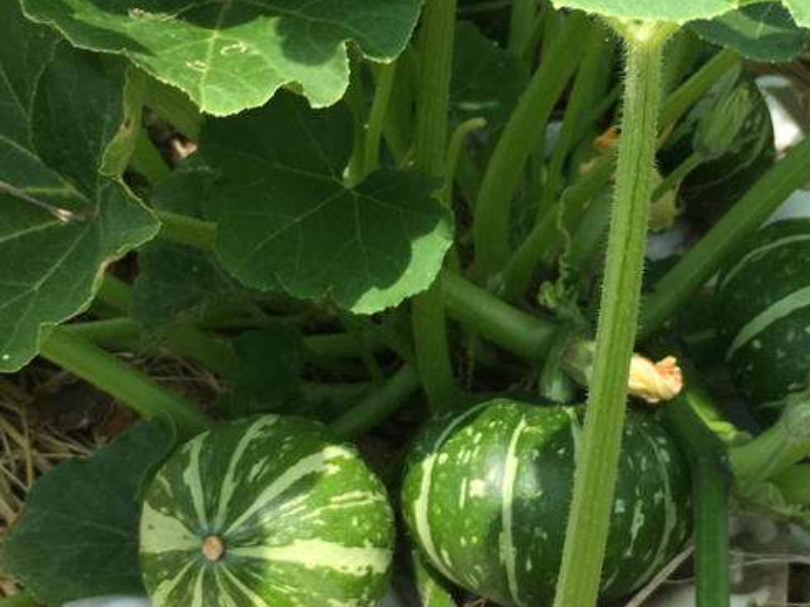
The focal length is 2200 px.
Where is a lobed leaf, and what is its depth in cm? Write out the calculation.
Position in the image: (319, 209)
Edge pixels: (200, 139), (435, 275)
Span in the image = √((435 - 200)² + (275 - 139)²) = 272 px
True span ≈ 13.7 cm
Depth = focal length × true span / span in the image = 2200 × 13.7 / 272 = 110.8 cm
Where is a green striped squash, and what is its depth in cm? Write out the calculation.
Position in the image: (528, 498)
Edge pixels: (402, 488), (690, 515)
Span in the image = √((690 - 402)² + (515 - 488)²) = 289 px
True span ≈ 15.2 cm
Depth = focal length × true span / span in the image = 2200 × 15.2 / 289 = 115.7 cm
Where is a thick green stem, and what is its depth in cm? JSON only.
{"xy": [597, 420], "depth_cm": 93.2}
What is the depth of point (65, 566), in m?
1.199
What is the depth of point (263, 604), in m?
1.131
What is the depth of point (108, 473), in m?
1.214
